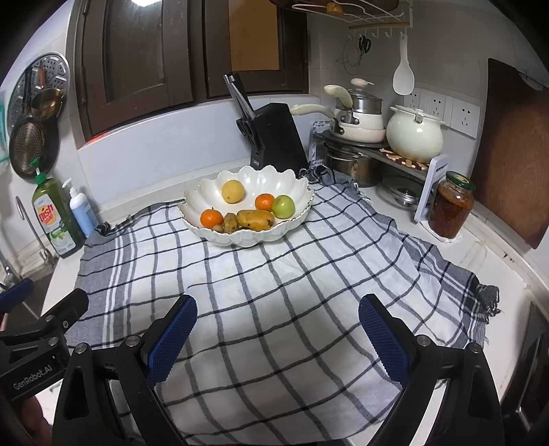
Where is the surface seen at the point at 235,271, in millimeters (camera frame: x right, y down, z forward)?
(-71, 61, 355)

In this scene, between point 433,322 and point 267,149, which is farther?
point 267,149

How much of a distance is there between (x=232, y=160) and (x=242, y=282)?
42.8 cm

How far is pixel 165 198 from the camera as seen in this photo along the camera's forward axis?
563 millimetres

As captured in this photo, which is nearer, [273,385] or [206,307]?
[273,385]

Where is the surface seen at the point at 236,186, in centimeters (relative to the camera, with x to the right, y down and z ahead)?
(-9.7, -11.8, 49.0)

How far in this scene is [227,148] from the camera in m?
0.588

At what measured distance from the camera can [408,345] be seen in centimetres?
6.1

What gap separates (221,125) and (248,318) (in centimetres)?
51.8

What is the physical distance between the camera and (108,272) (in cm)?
34.8

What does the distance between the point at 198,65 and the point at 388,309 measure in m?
0.753

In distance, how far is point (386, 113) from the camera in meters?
0.527

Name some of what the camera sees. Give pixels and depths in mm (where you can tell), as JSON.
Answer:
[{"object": "black knife block", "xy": [277, 137], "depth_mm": 510}, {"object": "yellowish mango", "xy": [256, 220], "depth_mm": 401}, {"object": "small brownish fruit", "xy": [230, 221], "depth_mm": 409}, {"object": "white scalloped bowl", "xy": [205, 228]}, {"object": "glass jar", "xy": [450, 206]}, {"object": "checked cloth", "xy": [274, 292], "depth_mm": 319}]

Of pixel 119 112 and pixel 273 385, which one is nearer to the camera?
pixel 273 385

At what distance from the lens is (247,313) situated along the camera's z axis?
290 millimetres

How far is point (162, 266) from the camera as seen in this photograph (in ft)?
1.201

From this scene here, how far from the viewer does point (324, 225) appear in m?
0.447

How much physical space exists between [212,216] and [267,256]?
13.8 centimetres
